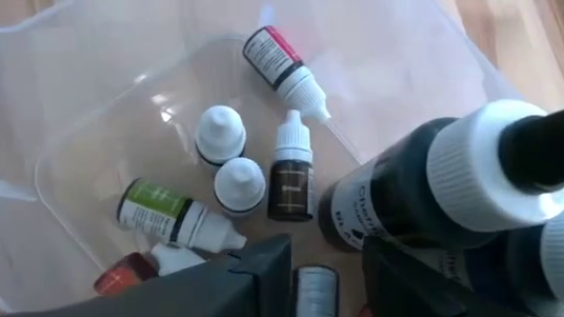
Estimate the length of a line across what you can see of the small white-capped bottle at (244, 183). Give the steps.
Physical size ~ 2.0 cm
Edge pixels: (217, 201), (262, 173)
Size in the image = sqrt((262 - 217)**2 + (201 - 173)**2) = 53 px
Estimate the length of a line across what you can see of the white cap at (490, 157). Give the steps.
Physical size ~ 2.3 cm
Edge pixels: (473, 113), (518, 227)
Size in the image = sqrt((518 - 473)**2 + (227 - 113)**2) = 123 px
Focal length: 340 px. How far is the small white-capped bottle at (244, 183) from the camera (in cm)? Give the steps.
Distance from the camera = focal length * physical size / size in the image = 340 * 2.0 / 53 = 12.8 cm
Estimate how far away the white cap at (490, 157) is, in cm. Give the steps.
Distance from the camera = focal length * physical size / size in the image = 340 * 2.3 / 123 = 6.4 cm
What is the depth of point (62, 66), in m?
0.142
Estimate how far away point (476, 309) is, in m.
0.061
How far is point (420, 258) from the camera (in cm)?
9.5
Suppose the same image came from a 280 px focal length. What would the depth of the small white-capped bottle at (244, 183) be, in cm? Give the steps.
Distance from the camera = focal length * physical size / size in the image = 280 * 2.0 / 53 = 10.6 cm
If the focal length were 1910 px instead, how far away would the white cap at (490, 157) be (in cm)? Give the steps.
Distance from the camera = focal length * physical size / size in the image = 1910 * 2.3 / 123 = 35.7 cm
